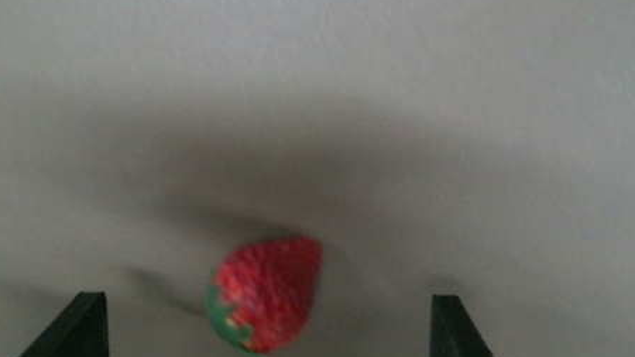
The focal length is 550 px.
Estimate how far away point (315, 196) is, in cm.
17.4
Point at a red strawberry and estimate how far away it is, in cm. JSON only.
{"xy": [261, 291], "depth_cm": 15.6}
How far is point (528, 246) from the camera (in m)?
0.179
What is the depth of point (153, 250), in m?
0.174
